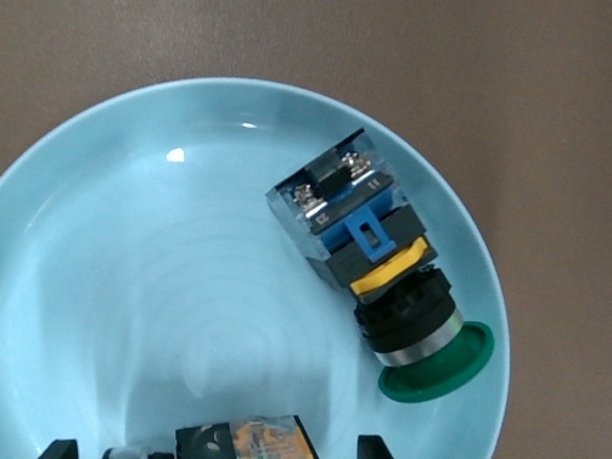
Tell me how far the end effector's fingertips are from the light blue plate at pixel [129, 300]. Answer in m. Something like 0.06 m.
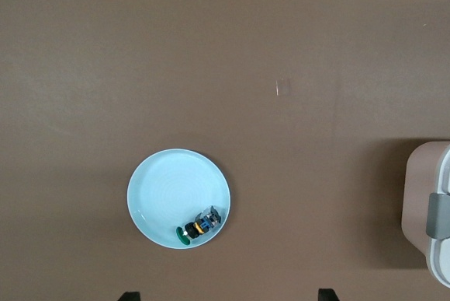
Tell me how far the end effector's fingertips are from the light blue plate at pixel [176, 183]. Answer in m. Something like 0.41 m.
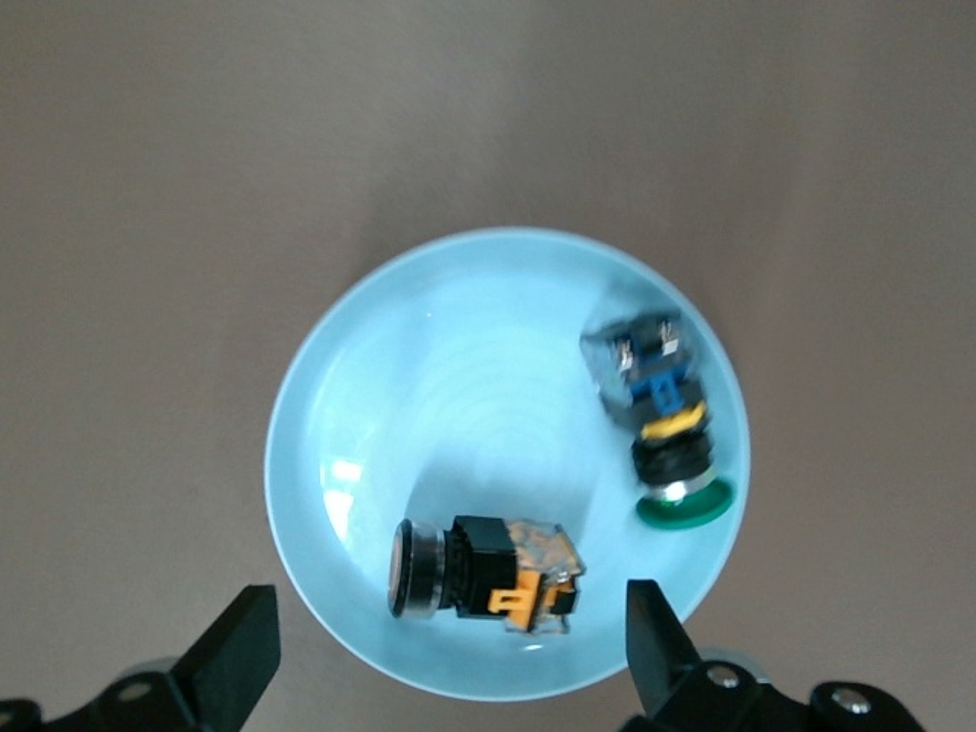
Tell me how far the end effector's fingertips are from the light blue plate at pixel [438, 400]. Answer in m. Something like 0.09 m.
